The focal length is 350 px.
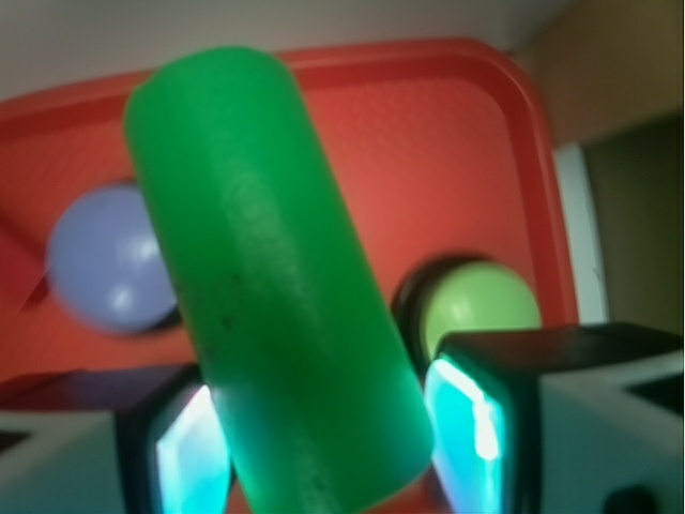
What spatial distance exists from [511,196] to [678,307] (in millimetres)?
125

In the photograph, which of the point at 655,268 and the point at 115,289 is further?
the point at 655,268

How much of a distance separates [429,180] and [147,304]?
171 mm

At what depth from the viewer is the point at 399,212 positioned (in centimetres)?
21.1

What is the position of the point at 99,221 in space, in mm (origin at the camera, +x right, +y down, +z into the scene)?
(-106, -19, 160)

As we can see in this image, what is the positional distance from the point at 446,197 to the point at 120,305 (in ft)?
0.619

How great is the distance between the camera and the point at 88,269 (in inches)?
6.30

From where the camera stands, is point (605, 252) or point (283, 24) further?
point (605, 252)

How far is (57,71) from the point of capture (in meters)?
0.184

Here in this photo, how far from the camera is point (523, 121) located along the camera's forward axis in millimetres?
216

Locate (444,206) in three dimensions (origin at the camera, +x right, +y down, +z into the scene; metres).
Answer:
(0.073, -0.034, 0.215)

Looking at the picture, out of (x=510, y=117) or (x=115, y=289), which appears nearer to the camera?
(x=115, y=289)

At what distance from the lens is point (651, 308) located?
8.44 inches

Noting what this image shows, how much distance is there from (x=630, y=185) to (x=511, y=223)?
86mm

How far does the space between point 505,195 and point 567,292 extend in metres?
0.074

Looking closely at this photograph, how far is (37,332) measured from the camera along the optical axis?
0.611 ft

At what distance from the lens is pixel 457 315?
18.3cm

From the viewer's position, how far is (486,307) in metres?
0.183

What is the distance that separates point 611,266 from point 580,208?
47 millimetres

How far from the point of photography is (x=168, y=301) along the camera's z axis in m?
0.168

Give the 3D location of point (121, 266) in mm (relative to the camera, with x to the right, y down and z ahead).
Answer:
(-95, 2, 161)
